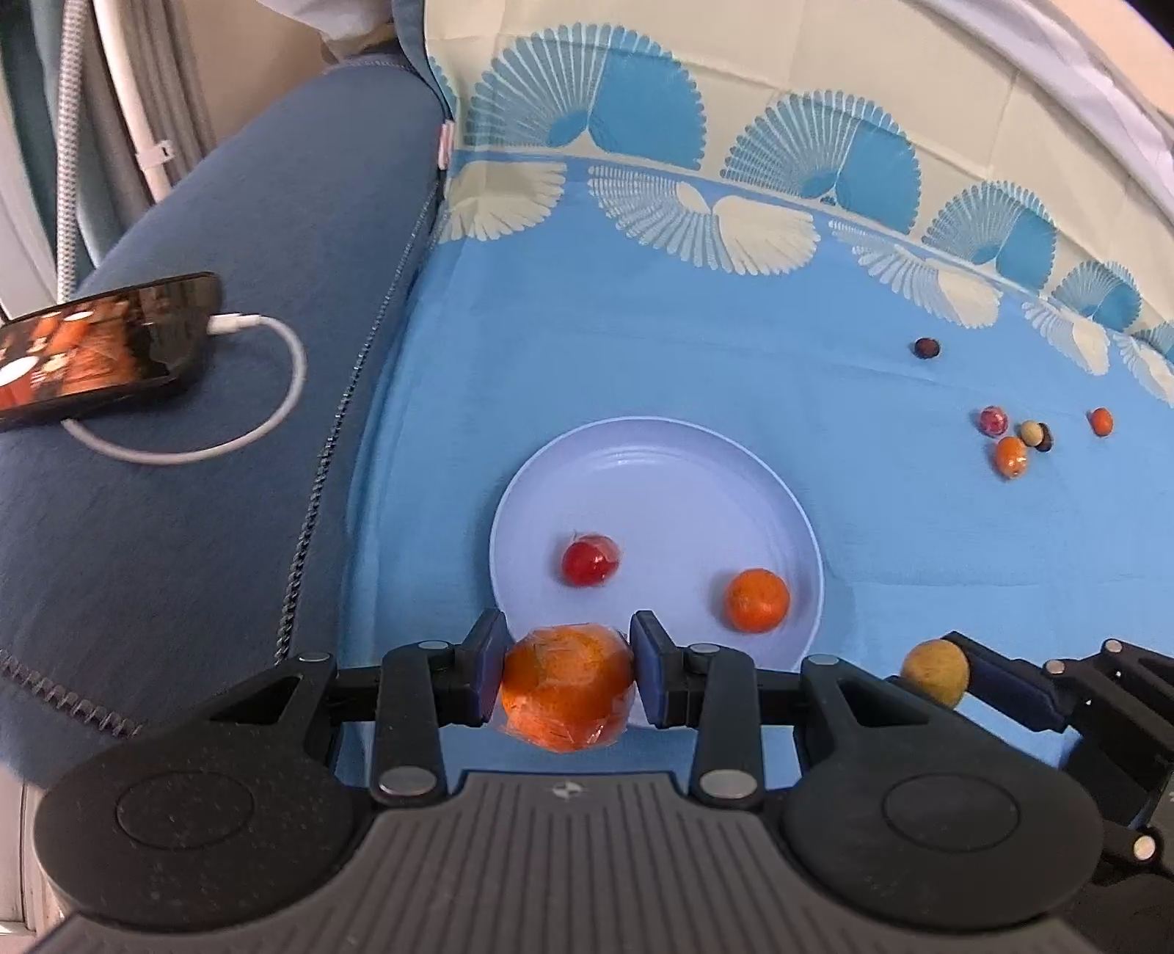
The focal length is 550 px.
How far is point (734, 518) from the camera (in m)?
0.34
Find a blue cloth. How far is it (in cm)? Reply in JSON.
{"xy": [144, 584], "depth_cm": 16.1}
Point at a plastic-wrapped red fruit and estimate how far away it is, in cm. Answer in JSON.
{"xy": [593, 555], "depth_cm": 29.9}
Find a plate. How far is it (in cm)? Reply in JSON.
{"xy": [695, 511], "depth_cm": 34.4}
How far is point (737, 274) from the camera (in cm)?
49.9
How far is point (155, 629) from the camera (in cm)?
16.0
